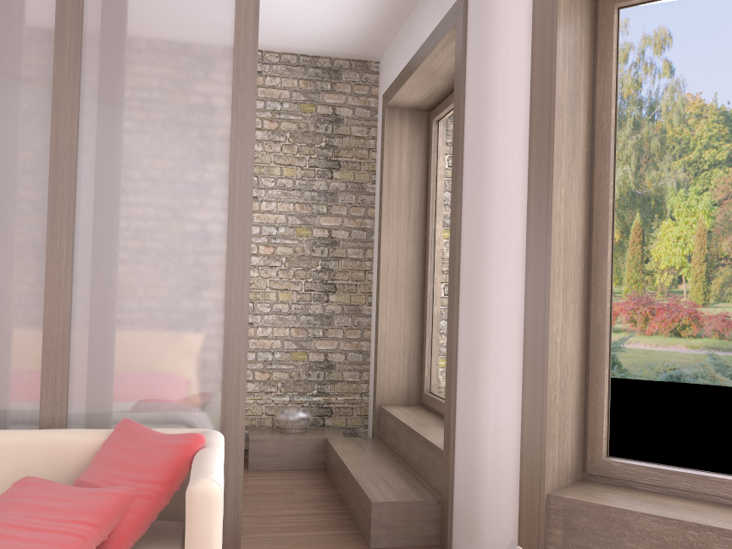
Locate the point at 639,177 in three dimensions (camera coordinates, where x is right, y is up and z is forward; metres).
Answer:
(1.22, 0.43, 3.32)

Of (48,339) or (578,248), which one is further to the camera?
(578,248)

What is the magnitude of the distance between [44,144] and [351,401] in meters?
3.58

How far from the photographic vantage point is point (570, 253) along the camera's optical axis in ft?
10.8

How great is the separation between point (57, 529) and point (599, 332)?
2.33 meters

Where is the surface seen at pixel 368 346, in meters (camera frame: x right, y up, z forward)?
(0.03, -0.59, 6.13)

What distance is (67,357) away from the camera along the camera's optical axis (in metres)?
3.03

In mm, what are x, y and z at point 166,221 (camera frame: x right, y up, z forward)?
(-820, 217, 3125)

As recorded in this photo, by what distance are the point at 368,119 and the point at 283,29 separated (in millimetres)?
1034

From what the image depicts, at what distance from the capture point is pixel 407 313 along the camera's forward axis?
5.75 metres

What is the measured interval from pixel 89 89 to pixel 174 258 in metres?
0.76

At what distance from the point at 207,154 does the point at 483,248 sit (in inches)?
51.6

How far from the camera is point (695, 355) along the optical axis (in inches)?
123

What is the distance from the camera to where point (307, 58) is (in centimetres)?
611

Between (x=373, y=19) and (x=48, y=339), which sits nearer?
(x=48, y=339)

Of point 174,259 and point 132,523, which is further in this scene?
point 174,259

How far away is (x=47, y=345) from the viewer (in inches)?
119

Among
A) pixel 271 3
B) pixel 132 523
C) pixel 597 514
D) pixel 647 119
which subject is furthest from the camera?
pixel 271 3

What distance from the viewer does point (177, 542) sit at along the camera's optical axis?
8.42 ft

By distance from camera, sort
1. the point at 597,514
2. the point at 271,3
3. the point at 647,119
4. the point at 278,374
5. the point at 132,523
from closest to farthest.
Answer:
the point at 132,523 → the point at 597,514 → the point at 647,119 → the point at 271,3 → the point at 278,374

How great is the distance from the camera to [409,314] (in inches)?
227

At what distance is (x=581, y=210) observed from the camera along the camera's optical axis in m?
3.38

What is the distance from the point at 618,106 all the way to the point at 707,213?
2.12 ft
